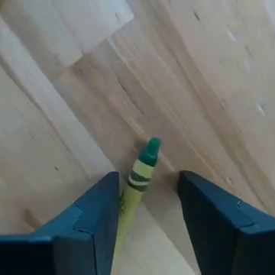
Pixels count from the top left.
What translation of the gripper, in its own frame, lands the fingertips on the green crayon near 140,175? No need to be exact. Left: 0 cm, up: 1 cm and back: 1 cm
